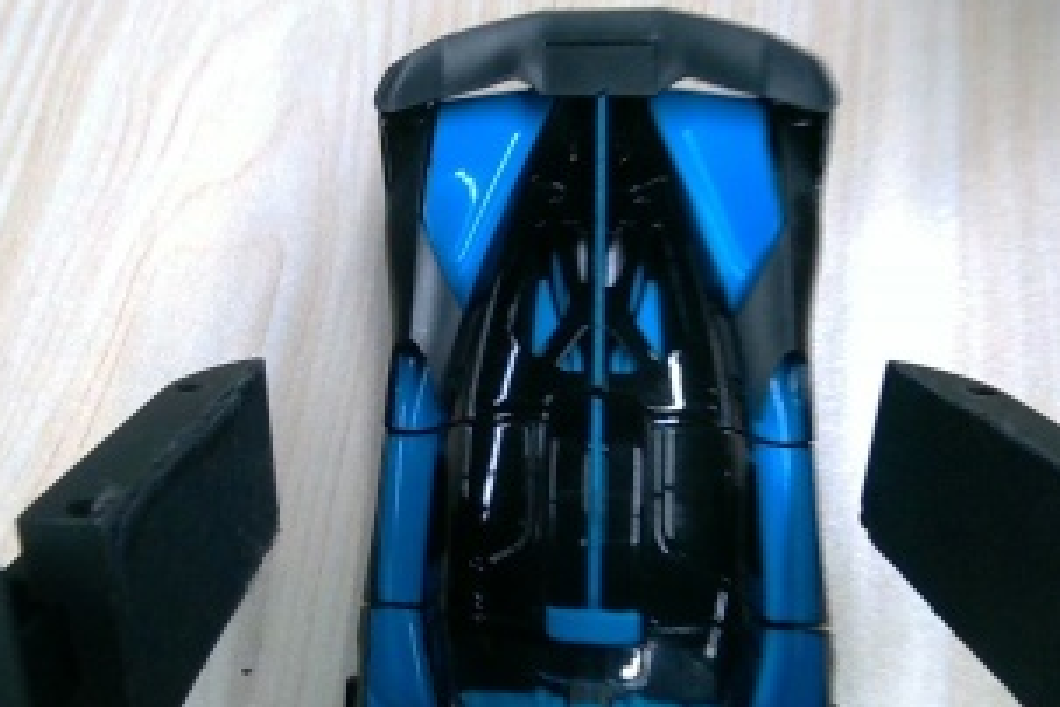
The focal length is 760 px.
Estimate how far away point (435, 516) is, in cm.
10.8
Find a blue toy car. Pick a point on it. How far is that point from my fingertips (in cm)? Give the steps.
Where the fingertips would meet: at (572, 394), depth ≈ 11.2 cm
Blue toy car: at (592, 635), depth ≈ 9.5 cm
Forward = object depth − fingertip depth = 9.5 − 11.2 = -1.7 cm
Right of the fingertips ≈ 0.1 cm
Down from the fingertips ≈ 2.9 cm
Distance = √(forward² + right² + down²) = √((-1.7)² + 0.1² + 2.9²) = 3.4 cm
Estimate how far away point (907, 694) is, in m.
0.119
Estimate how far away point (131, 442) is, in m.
0.074
